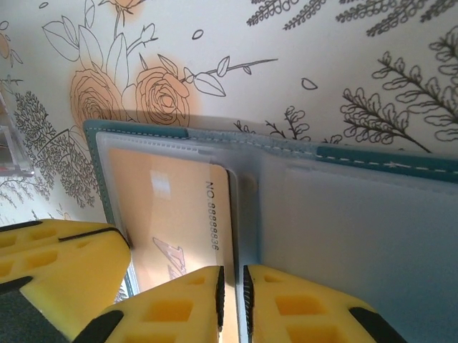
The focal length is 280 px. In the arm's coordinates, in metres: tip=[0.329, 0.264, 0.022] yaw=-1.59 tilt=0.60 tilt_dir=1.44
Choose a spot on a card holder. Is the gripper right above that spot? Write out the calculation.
Card holder: pixel (358, 221)
Spot straight below the gripper: (234, 277)
Offset right in the image ≈ 0.034 m
Offset up in the image ≈ 0.033 m
Image right, in the arm's axes = (cos(yaw), sin(yaw)) = (cos(-1.59), sin(-1.59)) = (-0.019, -1.000)
Image up, in the arm's axes = (-sin(yaw), cos(yaw)) = (1.000, -0.019)
Move = offset right × image right + offset up × image up = 0.034 × (-0.019, -1.000) + 0.033 × (1.000, -0.019) = (0.032, -0.035) m
Goal = tip + move = (0.329, 0.264) + (0.032, -0.035) = (0.361, 0.229) m
Length of the move = √(0.032² + (-0.035)²) = 0.047 m
Lined up (within 0.02 m)? 0.047 ≥ 0.02, so no
